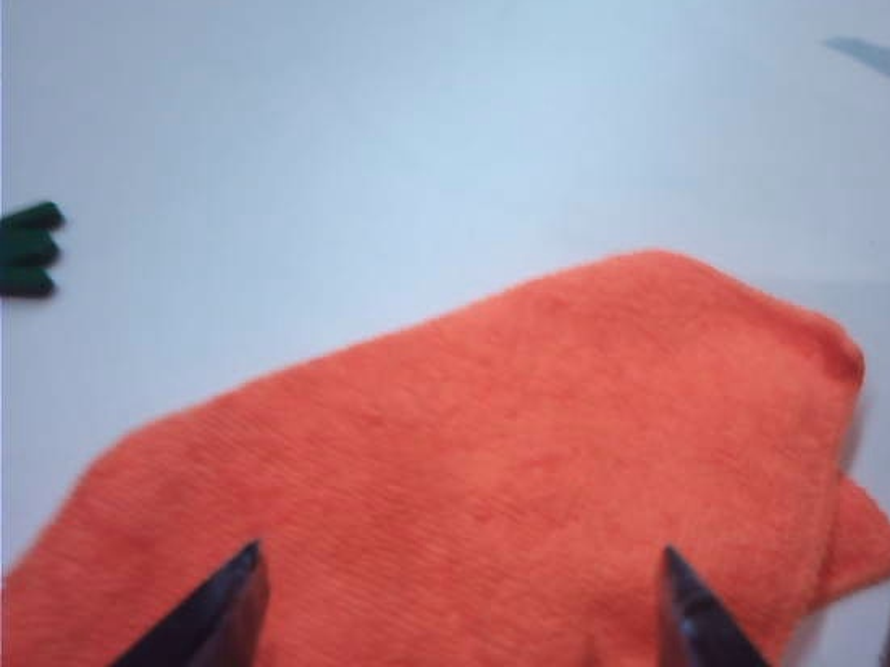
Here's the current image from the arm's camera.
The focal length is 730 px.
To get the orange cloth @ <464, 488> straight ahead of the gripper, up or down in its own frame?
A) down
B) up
A

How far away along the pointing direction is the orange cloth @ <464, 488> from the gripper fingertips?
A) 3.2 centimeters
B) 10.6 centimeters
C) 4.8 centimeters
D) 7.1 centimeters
C

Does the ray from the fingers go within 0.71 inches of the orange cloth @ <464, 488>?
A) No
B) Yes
A

